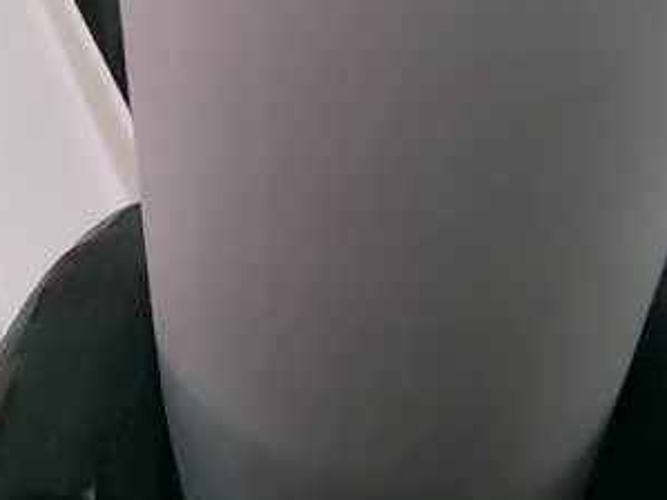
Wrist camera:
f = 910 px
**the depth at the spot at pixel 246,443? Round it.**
Roughly 6 centimetres from the viewpoint.

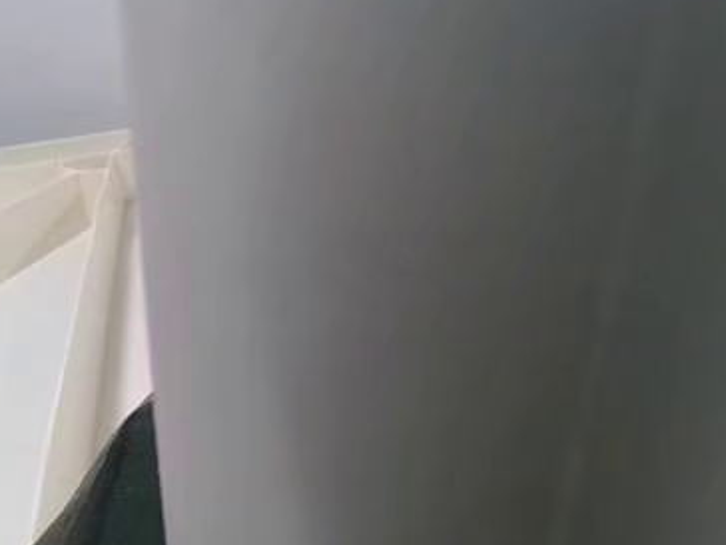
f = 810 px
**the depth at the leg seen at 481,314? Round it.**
Roughly 5 centimetres from the viewpoint.

